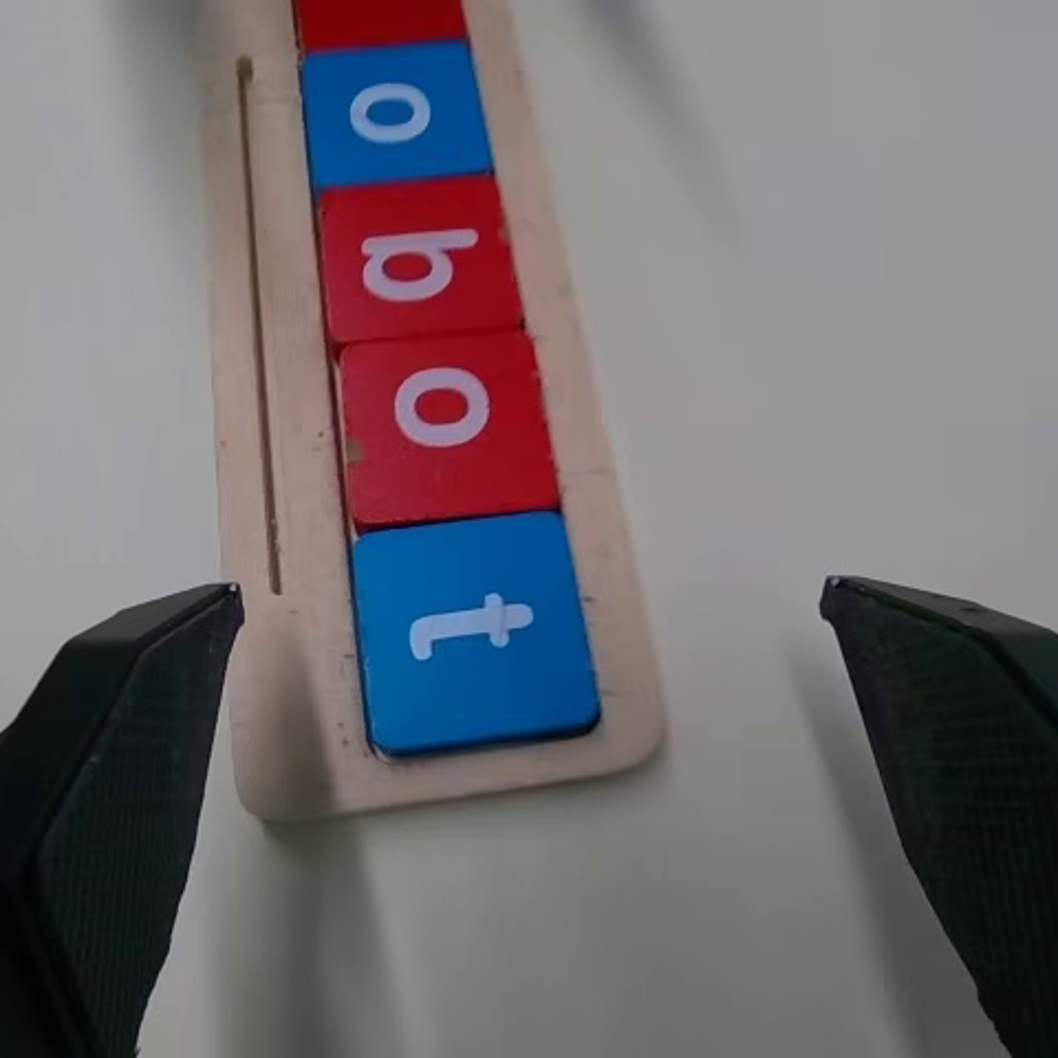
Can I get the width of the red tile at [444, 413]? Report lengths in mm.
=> 29
